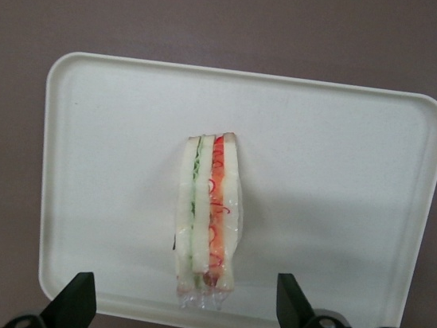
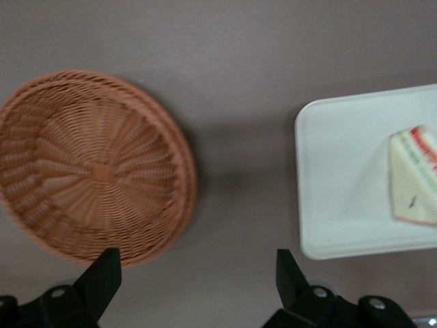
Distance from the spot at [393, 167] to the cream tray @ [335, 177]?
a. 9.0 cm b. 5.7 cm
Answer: a
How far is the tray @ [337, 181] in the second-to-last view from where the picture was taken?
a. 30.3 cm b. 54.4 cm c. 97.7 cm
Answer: a
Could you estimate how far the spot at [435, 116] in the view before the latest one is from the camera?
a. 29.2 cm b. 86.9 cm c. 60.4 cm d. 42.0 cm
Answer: a
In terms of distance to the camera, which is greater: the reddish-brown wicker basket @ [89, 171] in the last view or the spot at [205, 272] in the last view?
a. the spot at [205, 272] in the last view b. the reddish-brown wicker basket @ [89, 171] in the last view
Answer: a
